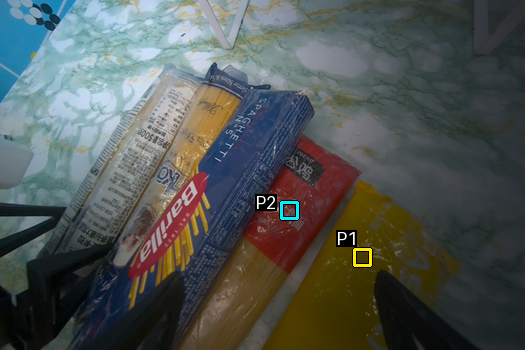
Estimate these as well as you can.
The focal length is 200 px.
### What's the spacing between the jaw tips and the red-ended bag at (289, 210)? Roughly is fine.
Close to 7 cm.

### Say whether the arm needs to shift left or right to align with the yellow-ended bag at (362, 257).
I'm going with right.

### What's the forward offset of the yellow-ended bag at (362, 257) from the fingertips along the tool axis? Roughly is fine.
Around 4 cm to go.

